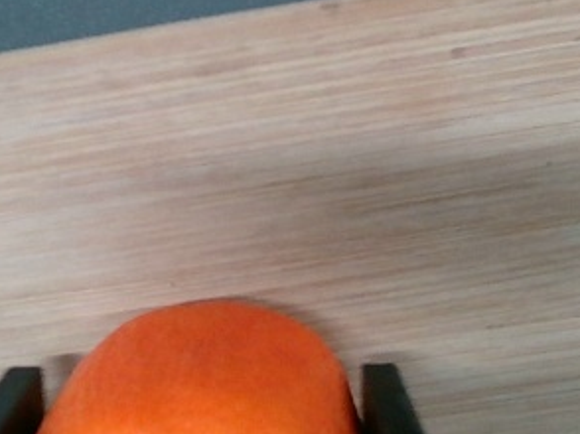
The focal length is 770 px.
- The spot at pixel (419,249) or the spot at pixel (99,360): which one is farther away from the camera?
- the spot at pixel (419,249)
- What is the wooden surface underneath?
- The rounded orange object
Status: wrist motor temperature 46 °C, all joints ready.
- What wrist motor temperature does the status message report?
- 46 °C
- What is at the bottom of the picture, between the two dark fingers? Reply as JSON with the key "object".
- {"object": "rounded orange object"}
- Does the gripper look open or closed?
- The gripper is open, with its two fingers spread apart.
